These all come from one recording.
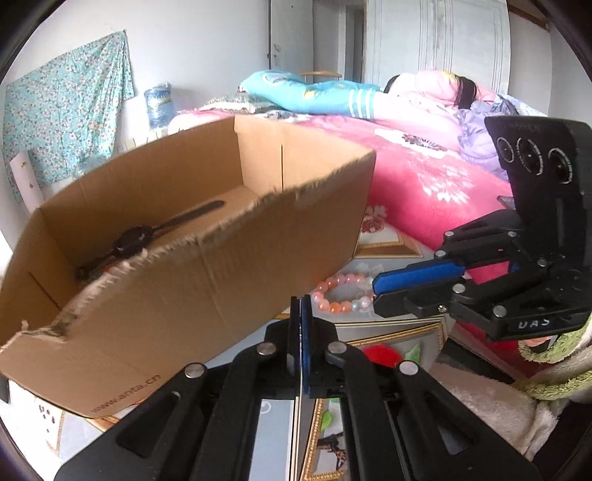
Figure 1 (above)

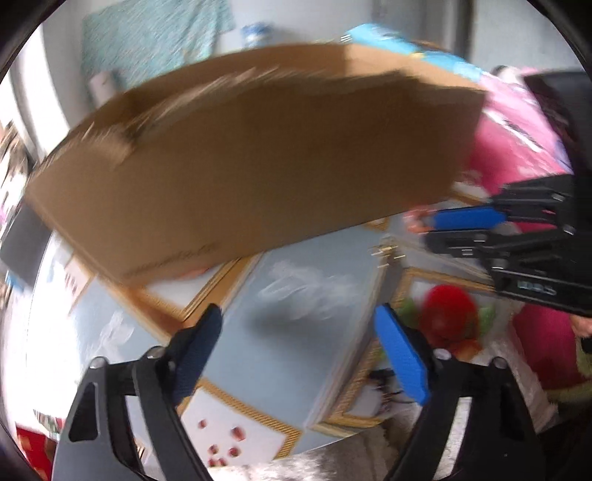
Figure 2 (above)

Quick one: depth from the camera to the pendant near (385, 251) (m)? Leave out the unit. 0.153
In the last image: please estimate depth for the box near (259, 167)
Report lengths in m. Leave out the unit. 0.091
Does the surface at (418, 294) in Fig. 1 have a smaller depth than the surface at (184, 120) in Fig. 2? No.
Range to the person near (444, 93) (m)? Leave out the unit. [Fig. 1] 0.601
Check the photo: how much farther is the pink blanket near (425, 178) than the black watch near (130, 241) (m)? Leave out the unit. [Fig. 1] 0.088
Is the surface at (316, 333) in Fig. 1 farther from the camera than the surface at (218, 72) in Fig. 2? No.
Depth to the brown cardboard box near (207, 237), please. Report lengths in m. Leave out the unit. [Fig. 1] 0.093
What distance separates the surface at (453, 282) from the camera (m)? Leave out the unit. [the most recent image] 0.135
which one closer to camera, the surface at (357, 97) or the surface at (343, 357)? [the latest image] surface at (357, 97)
